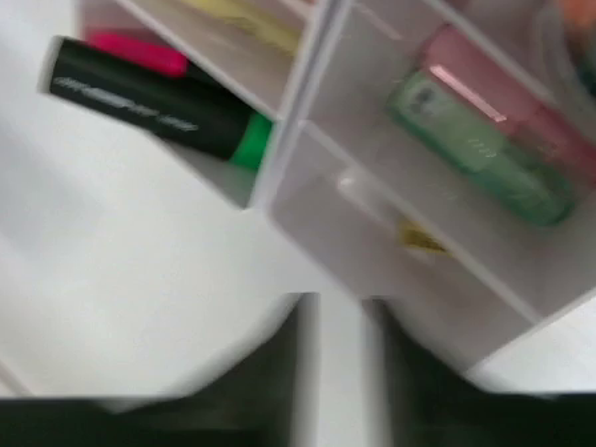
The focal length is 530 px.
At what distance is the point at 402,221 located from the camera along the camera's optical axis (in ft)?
0.798

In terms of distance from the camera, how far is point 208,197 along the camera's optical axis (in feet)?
0.973

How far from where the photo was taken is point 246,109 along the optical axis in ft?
0.695

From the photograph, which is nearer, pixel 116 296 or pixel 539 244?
pixel 539 244

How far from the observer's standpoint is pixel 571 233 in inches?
7.24

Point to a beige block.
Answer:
(422, 237)

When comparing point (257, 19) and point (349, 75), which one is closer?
point (349, 75)

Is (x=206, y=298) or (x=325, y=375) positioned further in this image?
(x=206, y=298)

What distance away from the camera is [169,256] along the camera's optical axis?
319 millimetres

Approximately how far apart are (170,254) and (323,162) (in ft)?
0.469

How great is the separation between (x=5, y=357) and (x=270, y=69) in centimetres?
34.5

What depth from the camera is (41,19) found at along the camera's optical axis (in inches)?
12.54

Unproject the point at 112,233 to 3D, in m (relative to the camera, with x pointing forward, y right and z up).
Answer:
(0.335, -0.114, -0.006)

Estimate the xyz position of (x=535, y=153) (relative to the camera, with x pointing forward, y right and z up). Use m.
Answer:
(0.200, 0.094, 0.028)

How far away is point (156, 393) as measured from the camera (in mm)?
353

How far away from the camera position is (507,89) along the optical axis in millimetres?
195

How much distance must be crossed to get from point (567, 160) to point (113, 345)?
0.299 metres

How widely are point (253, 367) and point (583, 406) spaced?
0.219ft
